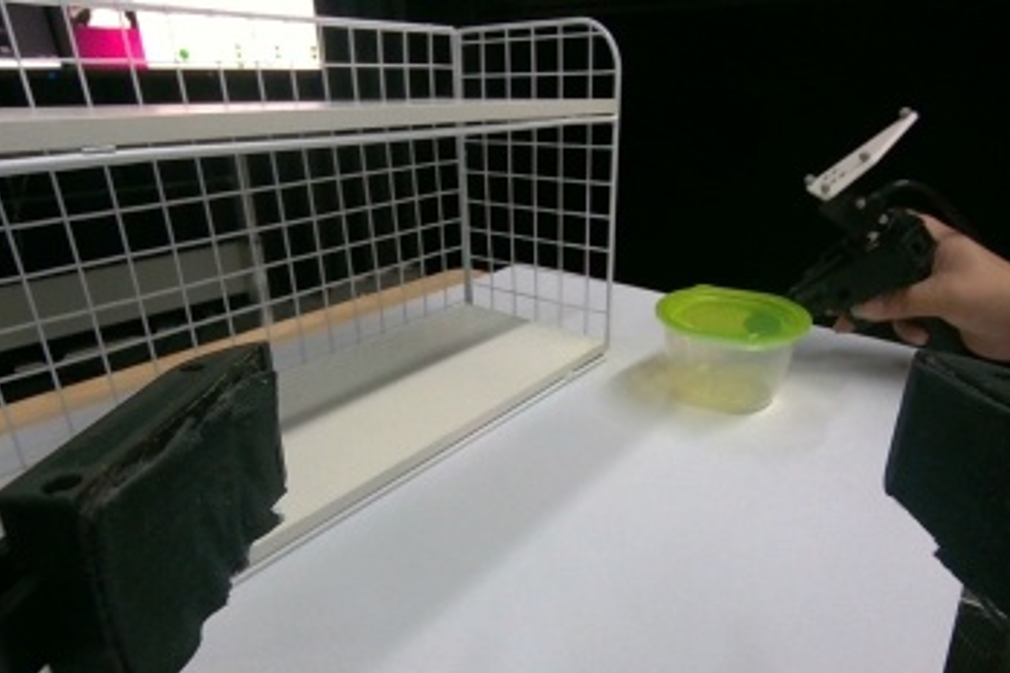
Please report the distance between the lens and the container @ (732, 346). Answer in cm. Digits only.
39.5
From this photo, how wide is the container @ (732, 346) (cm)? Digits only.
7.9
